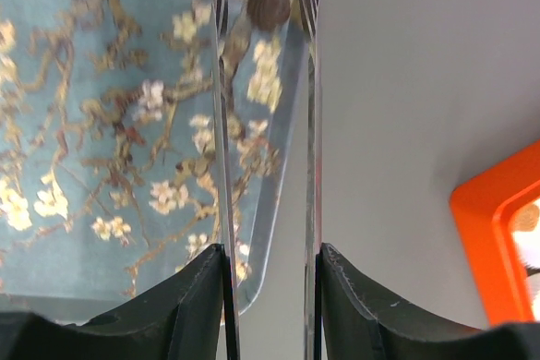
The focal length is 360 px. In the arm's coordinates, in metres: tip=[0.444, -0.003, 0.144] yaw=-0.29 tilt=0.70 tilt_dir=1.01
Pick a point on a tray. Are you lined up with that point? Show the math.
Tray: at (61, 104)
Spot straight below the gripper: (237, 202)
Gap right in the image ≈ -0.109 m
Gap up in the image ≈ 0.067 m
Image right, in the arm's axes = (cos(yaw), sin(yaw)) = (cos(-0.29), sin(-0.29)) = (0.958, -0.286)
Image up, in the arm's axes = (-sin(yaw), cos(yaw)) = (0.286, 0.958)
Move = gap right × image right + gap up × image up = -0.109 × (0.958, -0.286) + 0.067 × (0.286, 0.958) = (-0.085, 0.095) m
New position = tip + move = (0.444, -0.003) + (-0.085, 0.095) = (0.359, 0.092) m
Length of the move = √((-0.085)² + 0.095²) = 0.127 m
Lined up (within 0.02 m)? 0.127 ≥ 0.02, so no
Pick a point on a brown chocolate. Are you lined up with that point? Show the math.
Brown chocolate: at (269, 5)
Spot straight below the gripper: (237, 202)
Gap right in the image ≈ 0.021 m
Gap up in the image ≈ 0.128 m
Image right, in the arm's axes = (cos(yaw), sin(yaw)) = (cos(-0.29), sin(-0.29)) = (0.958, -0.286)
Image up, in the arm's axes = (-sin(yaw), cos(yaw)) = (0.286, 0.958)
Move = gap right × image right + gap up × image up = 0.021 × (0.958, -0.286) + 0.128 × (0.286, 0.958) = (0.057, 0.117) m
New position = tip + move = (0.444, -0.003) + (0.057, 0.117) = (0.501, 0.114) m
Length of the move = √(0.057² + 0.117²) = 0.130 m
Lined up (within 0.02 m)? 0.130 ≥ 0.02, so no
